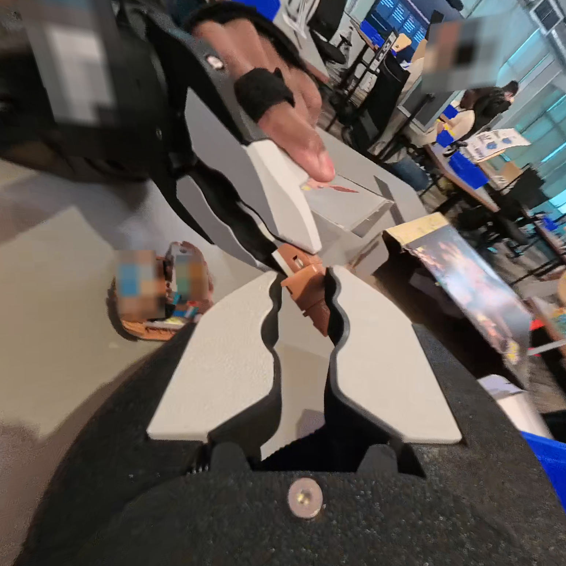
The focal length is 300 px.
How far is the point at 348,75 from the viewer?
4420 mm

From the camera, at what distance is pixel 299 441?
0.238m

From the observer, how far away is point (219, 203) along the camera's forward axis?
166mm

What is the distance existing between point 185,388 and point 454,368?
71 mm

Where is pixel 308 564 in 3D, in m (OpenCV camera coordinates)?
(0.004, 0.041, 0.041)

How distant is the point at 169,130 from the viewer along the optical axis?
0.162 metres

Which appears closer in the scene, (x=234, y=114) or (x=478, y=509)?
(x=478, y=509)

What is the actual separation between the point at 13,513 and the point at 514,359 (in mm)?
480

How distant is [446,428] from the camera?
6.2 centimetres

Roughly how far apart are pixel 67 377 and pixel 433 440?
8.48 inches

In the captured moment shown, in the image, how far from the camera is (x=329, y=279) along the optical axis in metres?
0.119

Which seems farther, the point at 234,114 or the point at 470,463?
the point at 234,114

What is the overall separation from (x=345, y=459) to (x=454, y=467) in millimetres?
179

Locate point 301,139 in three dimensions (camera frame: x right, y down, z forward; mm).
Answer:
(10, -69, 147)

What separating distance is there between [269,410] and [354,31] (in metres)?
5.677

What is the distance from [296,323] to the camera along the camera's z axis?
31.7 centimetres

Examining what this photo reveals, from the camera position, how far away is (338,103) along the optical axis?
13.845ft

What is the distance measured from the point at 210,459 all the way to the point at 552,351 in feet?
6.266

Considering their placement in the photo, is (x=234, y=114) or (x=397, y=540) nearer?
(x=397, y=540)

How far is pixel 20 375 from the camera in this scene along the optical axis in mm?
185

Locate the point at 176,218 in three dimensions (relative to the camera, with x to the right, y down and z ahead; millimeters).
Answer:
(-108, -65, 320)
